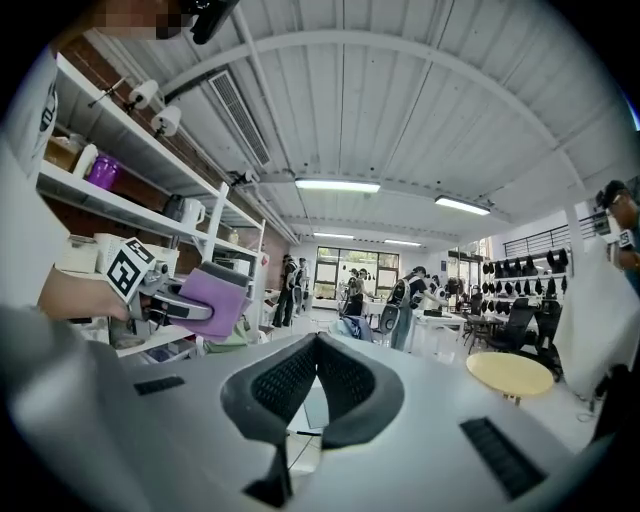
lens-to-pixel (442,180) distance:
1.86 m
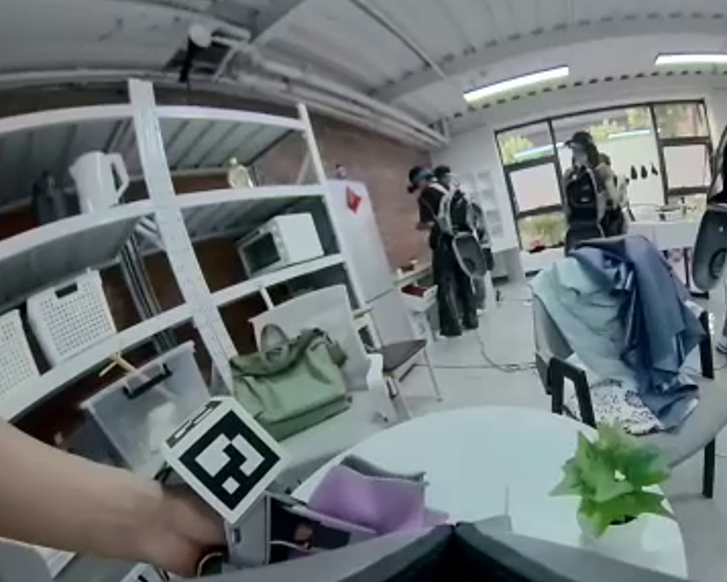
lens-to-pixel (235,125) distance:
1.65 m
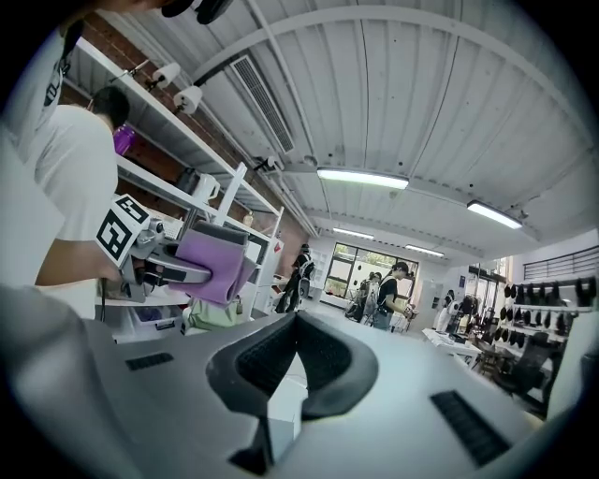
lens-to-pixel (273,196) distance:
2.99 m
